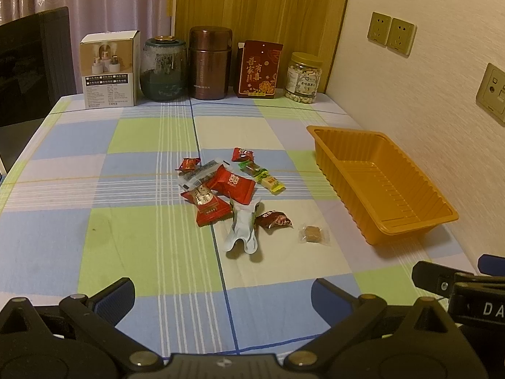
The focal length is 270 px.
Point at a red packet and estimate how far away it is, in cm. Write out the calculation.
Pixel: (235, 186)
Edge pixels: (214, 175), (252, 194)
Span in the image = sqrt((252 - 214)**2 + (194 - 175)**2) = 42 px
Actual span ~ 6.4 cm
Distance = focal length * actual span / span in the image = 270 * 6.4 / 42 = 41.1 cm
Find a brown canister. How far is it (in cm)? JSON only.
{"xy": [209, 43], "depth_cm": 57.1}
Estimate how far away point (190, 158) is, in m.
0.462
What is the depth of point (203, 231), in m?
0.366
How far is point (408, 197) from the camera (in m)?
0.442
